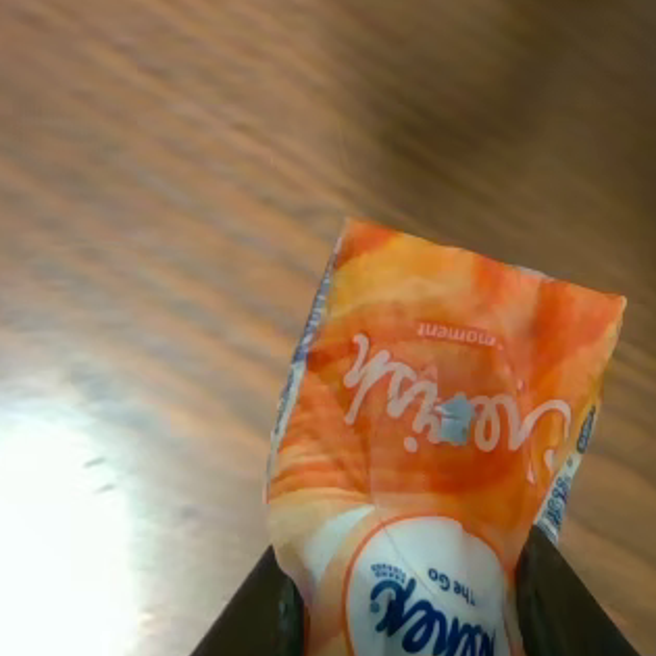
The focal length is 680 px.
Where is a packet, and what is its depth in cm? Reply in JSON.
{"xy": [438, 405], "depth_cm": 9.0}
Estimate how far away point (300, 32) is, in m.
0.183
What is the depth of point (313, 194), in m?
0.191
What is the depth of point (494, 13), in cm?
19.4
